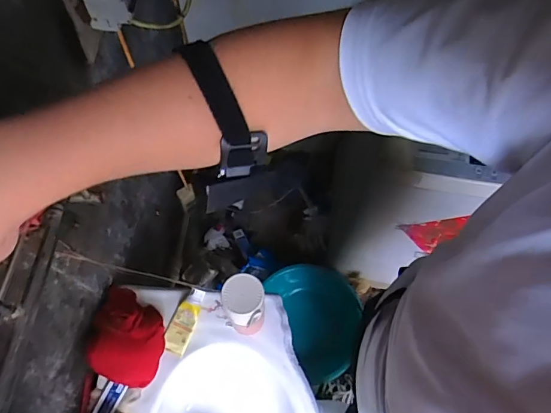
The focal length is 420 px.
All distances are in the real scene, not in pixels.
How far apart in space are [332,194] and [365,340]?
109.5cm

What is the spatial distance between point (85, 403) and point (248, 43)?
67.4 centimetres

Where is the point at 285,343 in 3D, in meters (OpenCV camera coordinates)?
(0.018, 0.257, 0.786)

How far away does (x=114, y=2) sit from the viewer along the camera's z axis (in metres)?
0.600

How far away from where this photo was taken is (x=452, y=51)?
0.838 feet

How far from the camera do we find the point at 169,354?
77.3cm

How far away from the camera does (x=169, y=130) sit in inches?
11.07

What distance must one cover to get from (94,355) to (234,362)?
1.067 feet

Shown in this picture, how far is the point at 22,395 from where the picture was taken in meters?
0.553

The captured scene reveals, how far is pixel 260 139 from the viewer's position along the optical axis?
0.313 meters

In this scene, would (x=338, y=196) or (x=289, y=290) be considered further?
(x=338, y=196)

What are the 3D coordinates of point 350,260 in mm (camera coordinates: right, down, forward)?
(299, 216, 1673)

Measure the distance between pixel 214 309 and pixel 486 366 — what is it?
0.587m

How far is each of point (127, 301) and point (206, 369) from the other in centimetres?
24.6

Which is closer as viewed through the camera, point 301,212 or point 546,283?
point 546,283

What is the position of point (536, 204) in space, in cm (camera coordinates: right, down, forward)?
(16.7, -0.1, 26.9)

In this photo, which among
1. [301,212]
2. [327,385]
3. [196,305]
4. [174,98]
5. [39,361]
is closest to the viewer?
[174,98]

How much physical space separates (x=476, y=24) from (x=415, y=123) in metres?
0.071

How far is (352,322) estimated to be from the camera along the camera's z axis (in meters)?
1.542

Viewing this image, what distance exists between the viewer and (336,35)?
303 mm

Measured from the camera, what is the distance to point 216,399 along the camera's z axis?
861 mm

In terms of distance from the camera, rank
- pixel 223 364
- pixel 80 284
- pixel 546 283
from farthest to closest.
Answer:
1. pixel 223 364
2. pixel 80 284
3. pixel 546 283

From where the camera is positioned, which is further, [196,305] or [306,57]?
[196,305]
